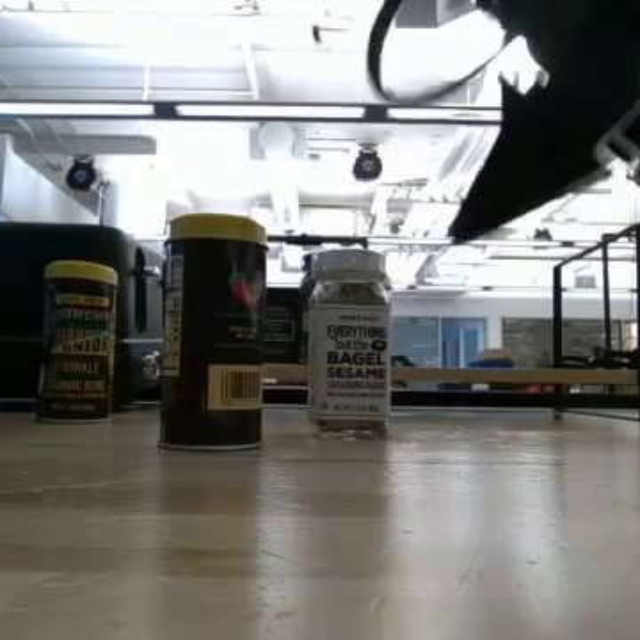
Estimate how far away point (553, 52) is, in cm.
17.5
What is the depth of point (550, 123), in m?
0.229
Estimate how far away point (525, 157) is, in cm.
25.6
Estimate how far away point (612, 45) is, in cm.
16.7
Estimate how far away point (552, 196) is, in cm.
24.9
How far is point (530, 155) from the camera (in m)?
0.255
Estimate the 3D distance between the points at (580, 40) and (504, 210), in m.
0.101
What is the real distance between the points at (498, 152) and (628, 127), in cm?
8.7
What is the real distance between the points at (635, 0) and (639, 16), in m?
0.006
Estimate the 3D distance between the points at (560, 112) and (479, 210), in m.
0.058
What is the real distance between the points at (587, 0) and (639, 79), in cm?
2.9
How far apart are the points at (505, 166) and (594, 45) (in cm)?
9.2
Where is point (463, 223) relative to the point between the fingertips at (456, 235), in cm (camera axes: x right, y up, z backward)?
0.1, 0.4, 1.1
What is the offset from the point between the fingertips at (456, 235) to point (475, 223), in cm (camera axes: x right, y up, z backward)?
0.6, 0.4, 1.5
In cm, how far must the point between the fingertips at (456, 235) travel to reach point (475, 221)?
1.7
